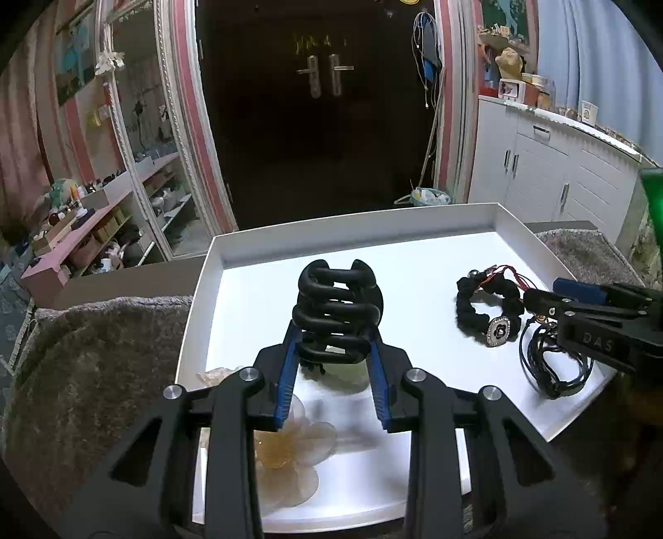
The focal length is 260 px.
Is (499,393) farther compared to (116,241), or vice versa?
(116,241)

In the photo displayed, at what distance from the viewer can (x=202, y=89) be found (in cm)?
109.4

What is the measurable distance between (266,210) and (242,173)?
31.3 centimetres

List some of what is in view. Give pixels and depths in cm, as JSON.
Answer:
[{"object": "black hair clip", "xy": [337, 313], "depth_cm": 10.3}, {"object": "white tray", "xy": [352, 222], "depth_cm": 24.6}]

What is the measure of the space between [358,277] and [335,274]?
0.010 metres

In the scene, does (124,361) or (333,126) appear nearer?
(124,361)

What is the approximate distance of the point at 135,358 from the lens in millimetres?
162

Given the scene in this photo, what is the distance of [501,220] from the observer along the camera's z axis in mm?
253

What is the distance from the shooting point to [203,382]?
141 mm

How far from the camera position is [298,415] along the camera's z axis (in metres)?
0.129

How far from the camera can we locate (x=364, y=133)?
55.34 inches

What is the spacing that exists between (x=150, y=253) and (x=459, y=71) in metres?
2.076

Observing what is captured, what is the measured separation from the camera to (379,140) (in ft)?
4.727

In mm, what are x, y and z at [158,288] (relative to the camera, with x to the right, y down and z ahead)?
(-187, 26, 232)

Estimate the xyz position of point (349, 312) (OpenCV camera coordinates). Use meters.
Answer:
(0.008, 0.019, 0.102)

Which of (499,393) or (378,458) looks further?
(378,458)

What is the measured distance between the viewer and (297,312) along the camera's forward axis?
10.6 centimetres

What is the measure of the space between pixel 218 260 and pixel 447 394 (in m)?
0.224
